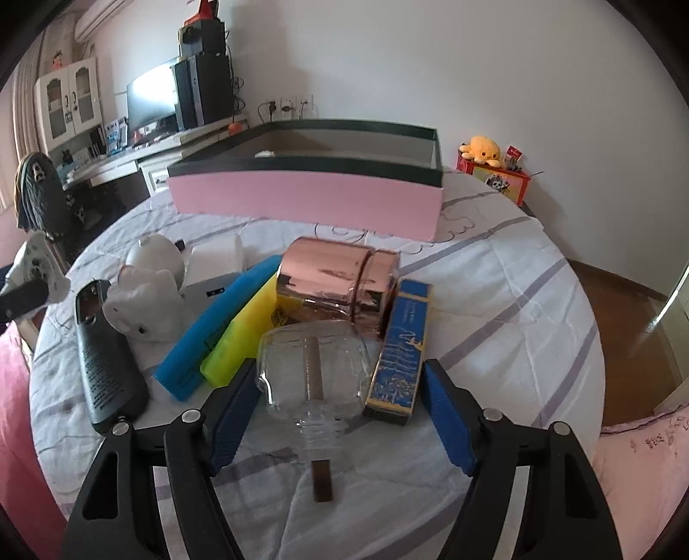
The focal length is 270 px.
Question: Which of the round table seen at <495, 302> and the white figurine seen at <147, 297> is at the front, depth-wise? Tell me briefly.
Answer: The closer one is the white figurine.

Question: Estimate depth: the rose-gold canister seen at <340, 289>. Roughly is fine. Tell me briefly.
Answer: 0.11 m or so.

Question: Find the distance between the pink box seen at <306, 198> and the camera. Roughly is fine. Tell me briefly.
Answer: Close to 0.21 m.

